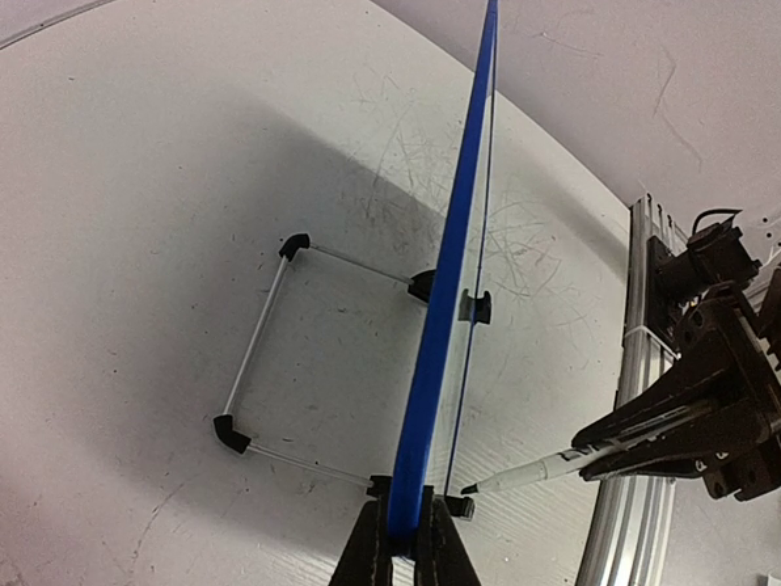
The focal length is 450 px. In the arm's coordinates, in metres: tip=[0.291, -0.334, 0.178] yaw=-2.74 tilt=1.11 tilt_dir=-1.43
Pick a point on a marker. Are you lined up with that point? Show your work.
Marker: pixel (569, 460)
Where the gripper would land if it went straight down: (269, 532)
Gap right in the image ≈ 0.095 m
Gap up in the image ≈ 0.026 m
Image right, in the arm's axes = (cos(yaw), sin(yaw)) = (cos(-2.74), sin(-2.74)) = (-0.920, -0.391)
Image up, in the arm's axes = (-sin(yaw), cos(yaw)) = (0.391, -0.920)
Move = gap right · image right + gap up · image up = 0.095 · (-0.920, -0.391) + 0.026 · (0.391, -0.920) = (-0.077, -0.061) m
New position = tip + move = (0.291, -0.334) + (-0.077, -0.061) = (0.214, -0.395) m
Length of the move = √((-0.077)² + (-0.061)²) = 0.098 m
Lined up (within 0.02 m)? 0.098 ≥ 0.02, so no
